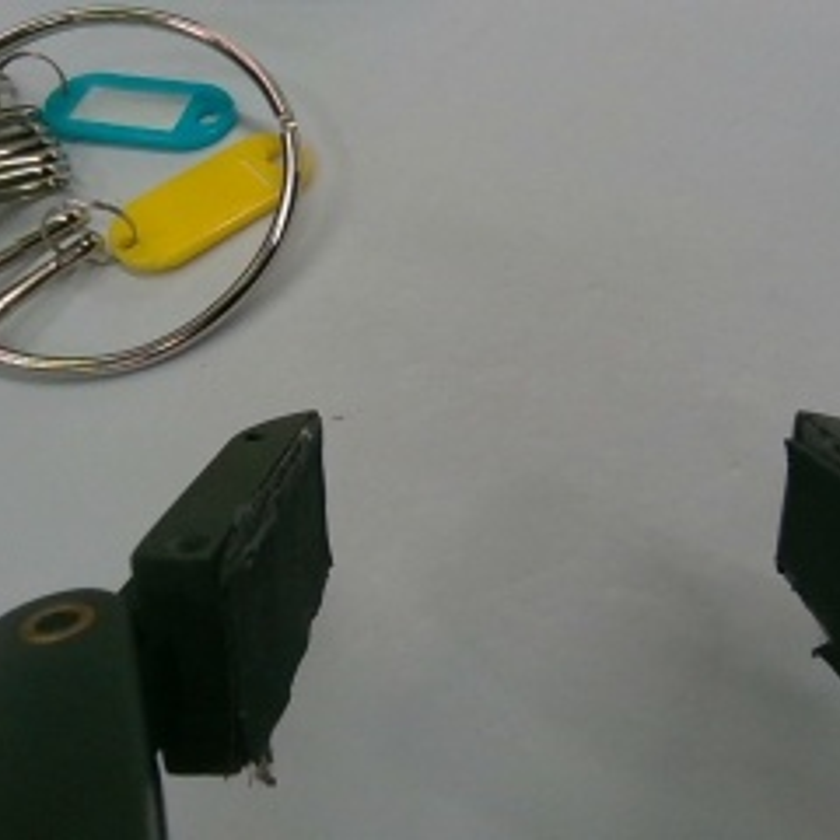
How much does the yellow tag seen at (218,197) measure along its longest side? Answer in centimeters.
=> 4.2 centimeters
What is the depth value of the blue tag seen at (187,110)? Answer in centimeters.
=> 18.3 centimeters
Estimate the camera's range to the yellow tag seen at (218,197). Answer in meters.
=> 0.166 meters
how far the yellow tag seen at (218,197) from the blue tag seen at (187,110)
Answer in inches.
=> 1.3 inches
